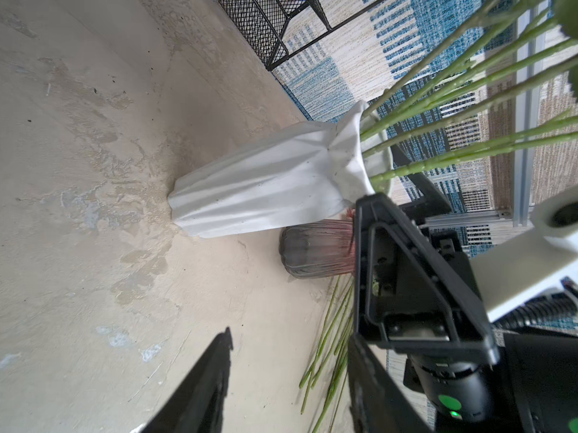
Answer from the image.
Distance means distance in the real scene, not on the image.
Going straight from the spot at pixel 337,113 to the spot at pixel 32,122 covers 0.521 m.
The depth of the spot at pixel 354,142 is 0.151 m.
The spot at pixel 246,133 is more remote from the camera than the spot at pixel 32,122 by 0.196 m.
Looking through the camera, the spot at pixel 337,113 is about 0.573 m away.
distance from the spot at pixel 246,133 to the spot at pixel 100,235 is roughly 0.250 m
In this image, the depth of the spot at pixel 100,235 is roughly 0.240 m.
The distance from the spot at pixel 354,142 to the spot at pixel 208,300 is 0.269 m.
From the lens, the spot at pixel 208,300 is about 0.322 m away.
